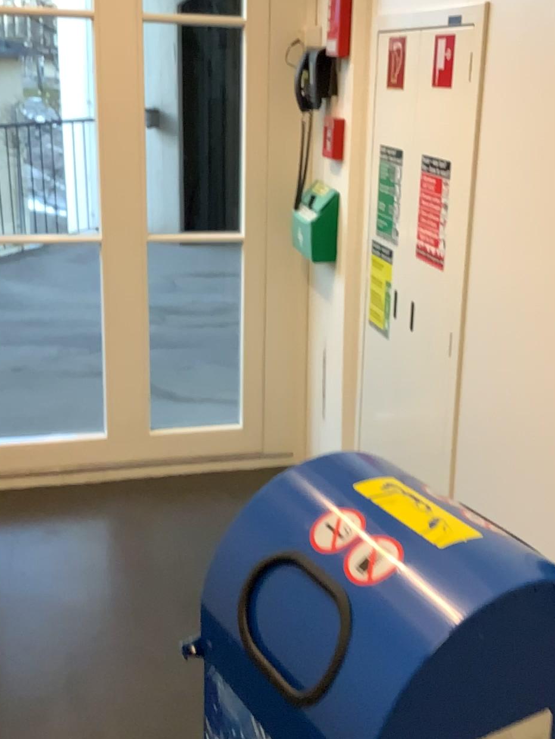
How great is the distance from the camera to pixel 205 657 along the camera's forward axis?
49.6 inches

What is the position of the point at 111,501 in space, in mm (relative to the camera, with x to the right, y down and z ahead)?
(-611, 484, 3593)

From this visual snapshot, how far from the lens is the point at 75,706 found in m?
2.46

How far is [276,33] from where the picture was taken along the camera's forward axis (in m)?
3.43

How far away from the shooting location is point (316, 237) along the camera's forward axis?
3.38m

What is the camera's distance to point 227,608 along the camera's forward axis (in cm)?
118

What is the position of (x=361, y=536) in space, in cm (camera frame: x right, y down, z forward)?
(9, 19, 109)

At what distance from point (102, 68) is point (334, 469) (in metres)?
2.48

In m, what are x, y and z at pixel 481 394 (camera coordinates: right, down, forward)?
(0.50, 0.06, 2.32)

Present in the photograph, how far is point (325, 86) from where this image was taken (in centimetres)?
320

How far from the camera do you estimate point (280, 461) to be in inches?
151

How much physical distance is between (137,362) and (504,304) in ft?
5.96

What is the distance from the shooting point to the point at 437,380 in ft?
8.49

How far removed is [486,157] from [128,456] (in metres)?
2.04

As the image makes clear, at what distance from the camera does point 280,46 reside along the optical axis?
3.46 meters
